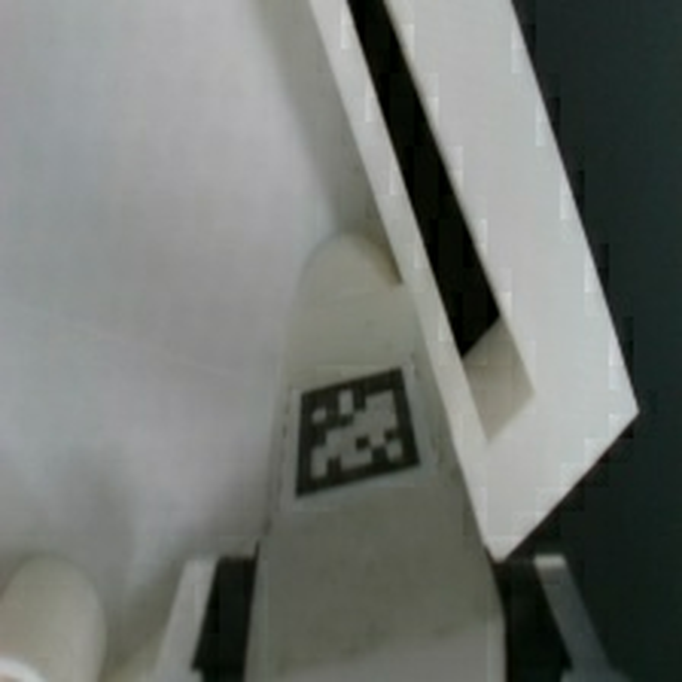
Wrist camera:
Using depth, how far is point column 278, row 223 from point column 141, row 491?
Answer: 0.068 m
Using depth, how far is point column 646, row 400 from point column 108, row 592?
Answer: 0.179 m
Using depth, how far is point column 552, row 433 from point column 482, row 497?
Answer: 0.020 m
